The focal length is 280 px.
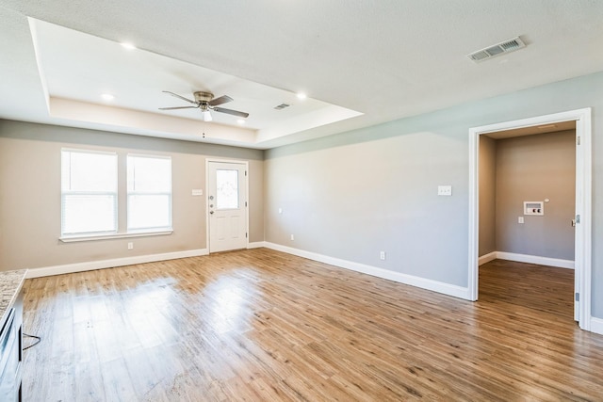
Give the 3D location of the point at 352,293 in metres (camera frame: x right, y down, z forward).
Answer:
(0.72, 1.30, 3.99)

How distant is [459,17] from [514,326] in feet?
9.78

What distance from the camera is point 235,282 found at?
4.46 m

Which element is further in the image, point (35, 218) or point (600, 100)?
point (35, 218)

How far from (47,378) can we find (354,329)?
102 inches

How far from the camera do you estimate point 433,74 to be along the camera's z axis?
2.87m

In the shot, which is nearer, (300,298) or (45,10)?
(45,10)

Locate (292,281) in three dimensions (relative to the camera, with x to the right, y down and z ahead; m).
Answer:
(-0.14, 1.28, 4.55)

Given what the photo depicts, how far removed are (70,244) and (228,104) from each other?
12.1 ft

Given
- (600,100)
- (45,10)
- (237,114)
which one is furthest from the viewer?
(237,114)

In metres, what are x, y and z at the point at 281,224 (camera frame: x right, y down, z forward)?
(-0.50, 0.58, 6.96)

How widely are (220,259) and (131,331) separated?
318 centimetres

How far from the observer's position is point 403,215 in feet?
14.6

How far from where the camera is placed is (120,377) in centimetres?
216

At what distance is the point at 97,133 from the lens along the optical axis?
520 centimetres

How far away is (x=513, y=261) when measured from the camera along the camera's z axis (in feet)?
18.9

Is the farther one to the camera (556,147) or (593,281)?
(556,147)

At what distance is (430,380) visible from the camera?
6.90 ft

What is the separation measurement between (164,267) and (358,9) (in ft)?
17.1

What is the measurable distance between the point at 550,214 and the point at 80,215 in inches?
341

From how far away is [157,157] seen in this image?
5871 millimetres

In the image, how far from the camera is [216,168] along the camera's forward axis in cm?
666

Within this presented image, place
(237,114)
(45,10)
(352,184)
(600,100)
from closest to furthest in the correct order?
(45,10)
(600,100)
(237,114)
(352,184)
